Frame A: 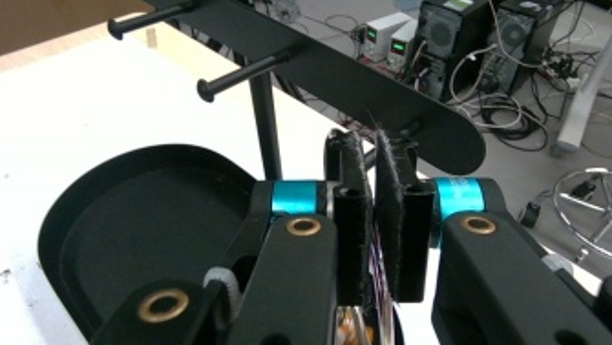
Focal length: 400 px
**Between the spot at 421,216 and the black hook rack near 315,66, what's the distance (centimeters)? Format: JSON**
{"estimate_cm": 9.6}

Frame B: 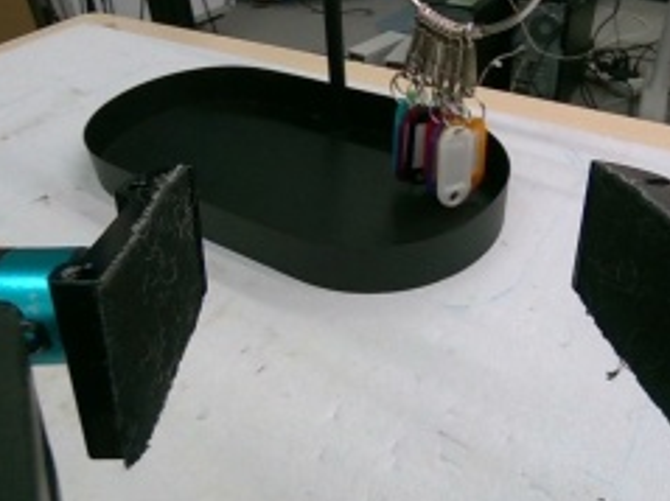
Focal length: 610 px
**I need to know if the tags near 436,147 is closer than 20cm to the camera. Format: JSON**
{"estimate": false}

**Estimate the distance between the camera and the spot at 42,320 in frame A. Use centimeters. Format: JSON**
{"estimate_cm": 28.2}

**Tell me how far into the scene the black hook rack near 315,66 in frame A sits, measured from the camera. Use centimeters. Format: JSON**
{"estimate_cm": 16.1}

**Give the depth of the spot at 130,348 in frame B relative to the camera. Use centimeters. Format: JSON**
{"estimate_cm": 7.8}

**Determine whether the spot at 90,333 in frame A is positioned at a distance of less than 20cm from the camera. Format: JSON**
{"estimate": false}

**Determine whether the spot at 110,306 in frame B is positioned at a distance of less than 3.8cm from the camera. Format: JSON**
{"estimate": false}

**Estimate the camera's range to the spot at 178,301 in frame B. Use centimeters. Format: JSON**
{"estimate_cm": 9.1}

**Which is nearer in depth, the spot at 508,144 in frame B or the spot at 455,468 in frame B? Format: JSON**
{"estimate": "spot at 455,468 in frame B"}

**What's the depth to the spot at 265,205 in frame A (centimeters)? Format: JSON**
{"estimate_cm": 9.1}

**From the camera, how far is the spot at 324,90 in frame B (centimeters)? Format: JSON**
{"estimate_cm": 44.0}

